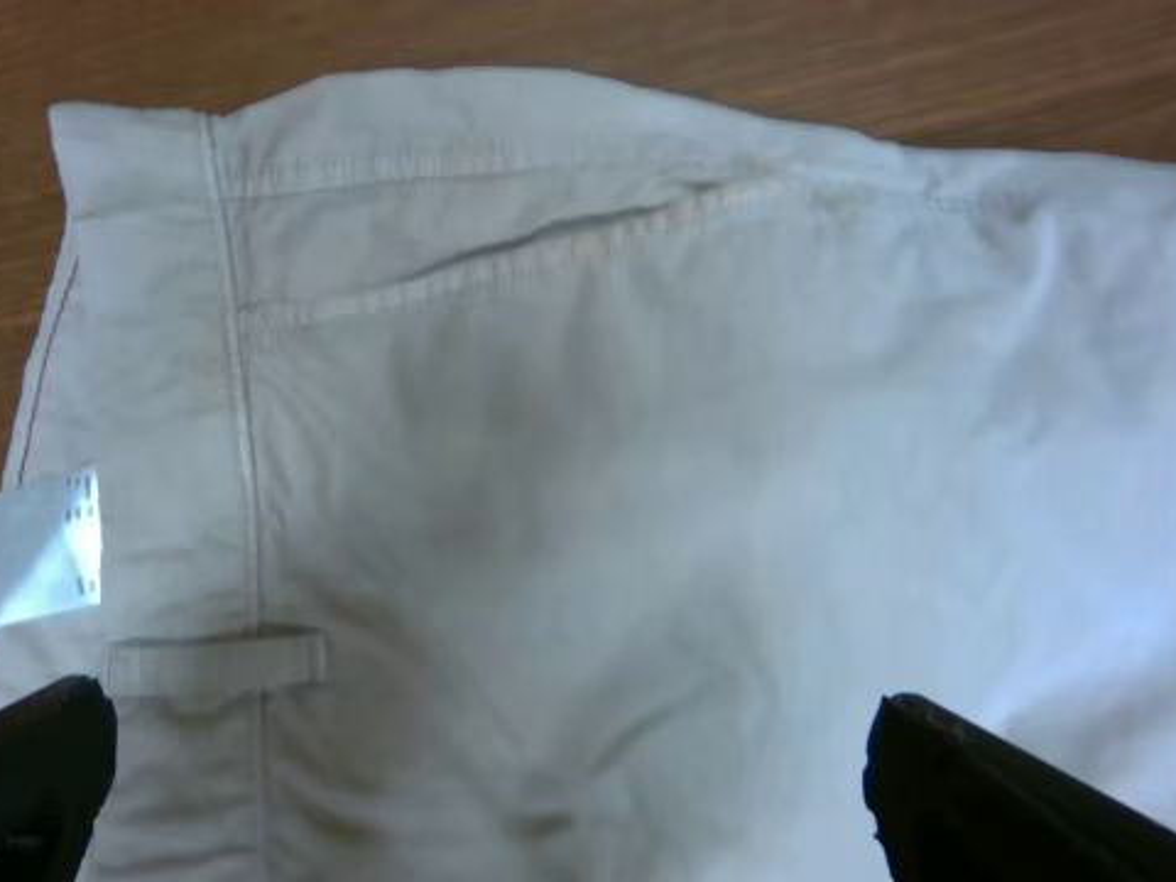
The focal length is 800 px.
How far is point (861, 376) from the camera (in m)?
0.201
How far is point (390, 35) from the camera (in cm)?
26.3
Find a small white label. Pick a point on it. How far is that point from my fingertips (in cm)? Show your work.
Where the fingertips would meet: at (487, 725), depth ≈ 9.5 cm
Small white label: at (28, 550), depth ≈ 20.6 cm
Forward = object depth - fingertip depth = 20.6 - 9.5 = 11.1 cm
Right of the fingertips ≈ -12.1 cm
Down from the fingertips ≈ -0.6 cm
Total distance = sqrt(forward^2 + right^2 + down^2) = sqrt(11.1^2 + (-12.1)^2 + (-0.6)^2) = 16.4 cm
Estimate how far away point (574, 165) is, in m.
0.224
